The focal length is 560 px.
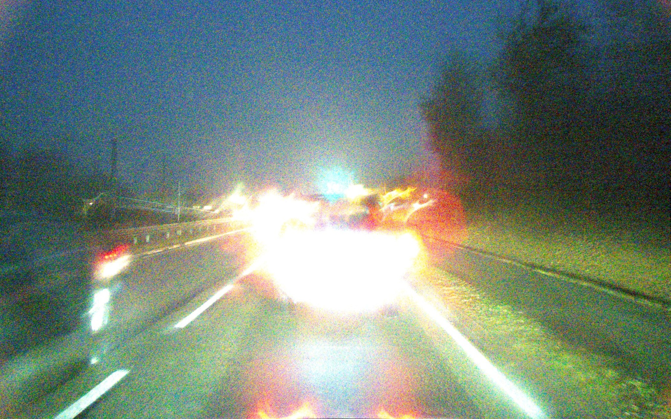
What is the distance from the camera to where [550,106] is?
922 inches

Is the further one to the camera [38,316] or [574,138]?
[574,138]

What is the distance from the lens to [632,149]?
1657 cm

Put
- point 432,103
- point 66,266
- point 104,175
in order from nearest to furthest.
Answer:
point 66,266 → point 104,175 → point 432,103

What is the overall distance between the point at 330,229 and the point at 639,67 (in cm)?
1440

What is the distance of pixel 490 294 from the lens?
31.1 feet

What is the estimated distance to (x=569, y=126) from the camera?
21130mm

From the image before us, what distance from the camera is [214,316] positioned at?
8104mm

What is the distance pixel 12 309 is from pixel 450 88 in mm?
33560

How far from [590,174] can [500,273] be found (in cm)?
740

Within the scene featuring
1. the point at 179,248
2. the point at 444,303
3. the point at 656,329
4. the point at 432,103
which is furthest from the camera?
the point at 432,103

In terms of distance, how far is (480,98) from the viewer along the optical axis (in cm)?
3575

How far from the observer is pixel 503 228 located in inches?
1009

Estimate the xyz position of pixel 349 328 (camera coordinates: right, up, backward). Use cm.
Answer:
(11, -148, -719)

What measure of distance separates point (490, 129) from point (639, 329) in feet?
78.6

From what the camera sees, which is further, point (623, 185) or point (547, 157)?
point (547, 157)

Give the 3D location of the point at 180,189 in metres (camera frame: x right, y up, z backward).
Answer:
(-7.34, 0.73, -25.78)

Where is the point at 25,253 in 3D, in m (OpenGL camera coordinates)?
(-3.21, -0.46, -5.74)

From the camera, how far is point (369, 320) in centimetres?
735

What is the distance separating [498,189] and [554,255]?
38.2 feet

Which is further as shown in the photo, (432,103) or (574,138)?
(432,103)

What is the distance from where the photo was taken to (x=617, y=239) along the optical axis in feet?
51.2

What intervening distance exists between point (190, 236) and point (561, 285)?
691 inches
